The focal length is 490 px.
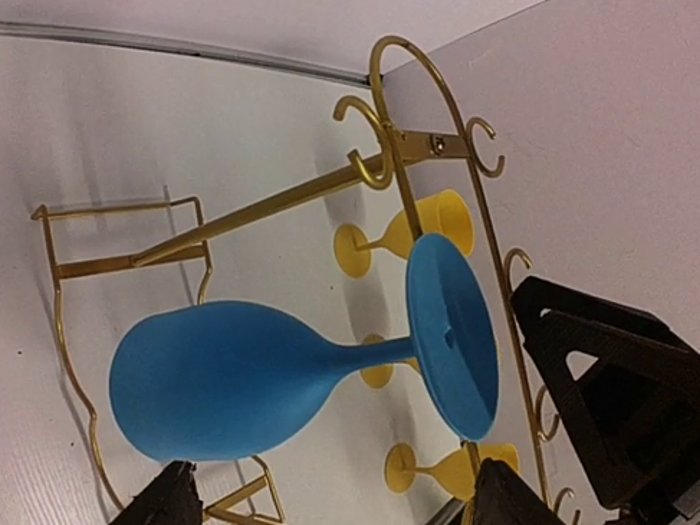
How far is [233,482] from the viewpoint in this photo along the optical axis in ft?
1.520

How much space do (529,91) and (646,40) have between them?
0.202 meters

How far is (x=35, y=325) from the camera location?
34.7cm

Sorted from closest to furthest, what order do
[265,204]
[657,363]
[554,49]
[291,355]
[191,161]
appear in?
[657,363], [291,355], [265,204], [191,161], [554,49]

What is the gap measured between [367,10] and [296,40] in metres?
0.107

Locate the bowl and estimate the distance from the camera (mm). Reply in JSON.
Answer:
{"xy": [217, 381], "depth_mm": 192}

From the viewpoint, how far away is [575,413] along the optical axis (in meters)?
0.155

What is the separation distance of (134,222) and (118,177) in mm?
46

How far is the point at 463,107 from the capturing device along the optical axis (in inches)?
30.00

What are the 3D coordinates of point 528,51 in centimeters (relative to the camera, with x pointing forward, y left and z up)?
(67.6, -27.9, 32.4)

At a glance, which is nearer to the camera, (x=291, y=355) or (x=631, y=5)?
(x=291, y=355)

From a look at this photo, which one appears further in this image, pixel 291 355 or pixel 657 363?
pixel 291 355

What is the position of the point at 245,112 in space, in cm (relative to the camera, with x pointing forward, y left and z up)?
(57.5, 13.0, 18.4)

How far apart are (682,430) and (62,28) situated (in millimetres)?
574

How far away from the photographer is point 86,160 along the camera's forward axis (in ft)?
1.338

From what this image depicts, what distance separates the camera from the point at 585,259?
0.686 metres

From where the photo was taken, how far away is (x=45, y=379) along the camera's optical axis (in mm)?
344

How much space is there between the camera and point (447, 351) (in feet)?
0.501
